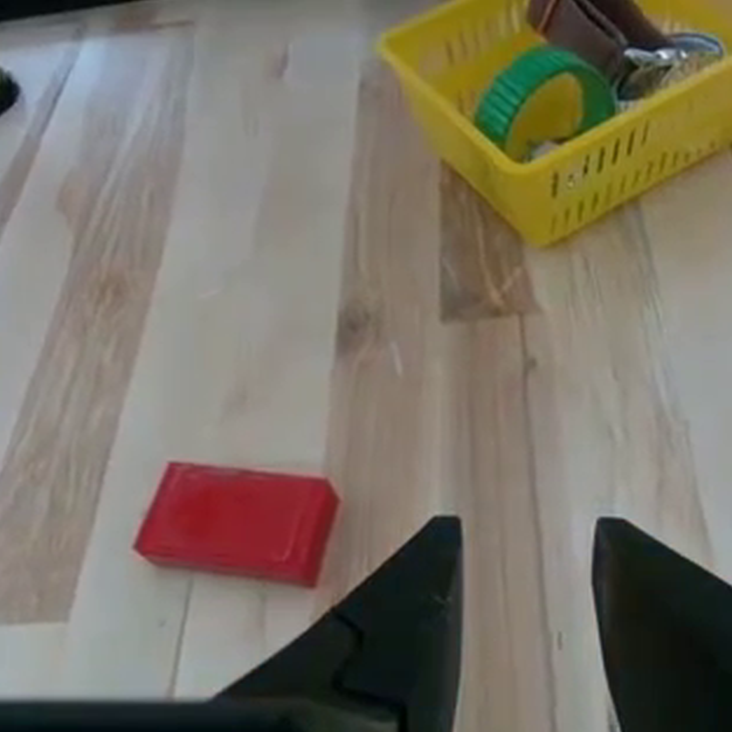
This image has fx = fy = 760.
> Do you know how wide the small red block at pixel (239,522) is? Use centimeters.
3.5
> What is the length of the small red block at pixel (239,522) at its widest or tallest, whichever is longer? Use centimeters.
6.4
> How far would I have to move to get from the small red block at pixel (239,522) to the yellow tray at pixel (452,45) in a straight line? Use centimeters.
22.7
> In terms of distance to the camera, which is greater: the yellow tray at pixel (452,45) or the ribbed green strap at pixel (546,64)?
yellow tray
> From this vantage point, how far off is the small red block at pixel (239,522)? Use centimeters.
25.6
